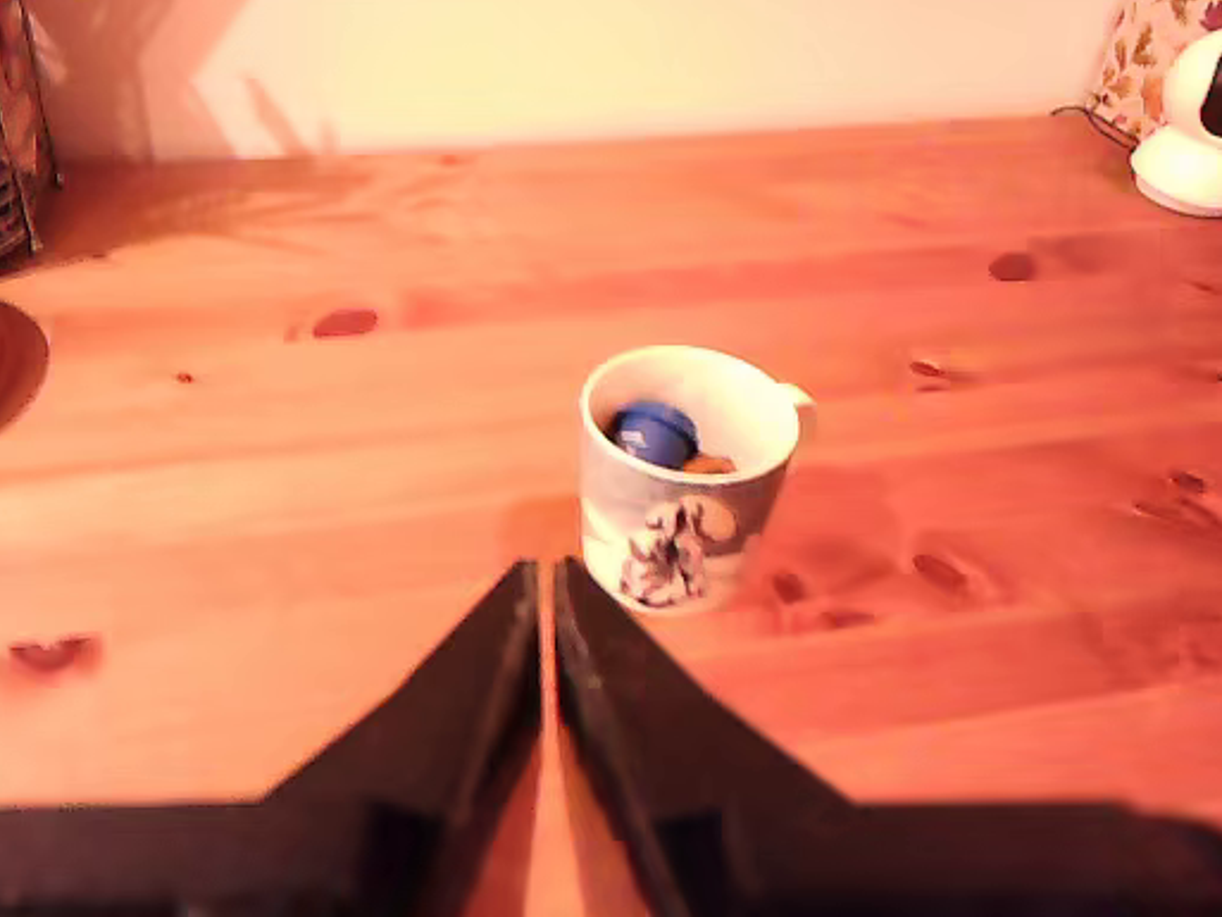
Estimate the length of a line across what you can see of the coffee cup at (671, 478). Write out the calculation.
Physical span ≈ 7.7 cm
Opposite edges: (579, 436), (765, 522)
Span in pixels = √((765 - 579)² + (522 - 436)²) = 205 px
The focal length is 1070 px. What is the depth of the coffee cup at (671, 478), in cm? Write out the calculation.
Distance from the camera = focal length · physical span / span in pixels = 1070 · 7.7 / 205 = 40.2 cm
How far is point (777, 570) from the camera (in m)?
0.458
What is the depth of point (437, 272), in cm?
64.3
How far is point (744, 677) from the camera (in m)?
0.413
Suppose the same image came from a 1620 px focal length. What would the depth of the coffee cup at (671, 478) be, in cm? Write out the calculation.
Distance from the camera = focal length · physical span / span in pixels = 1620 · 7.7 / 205 = 60.8 cm
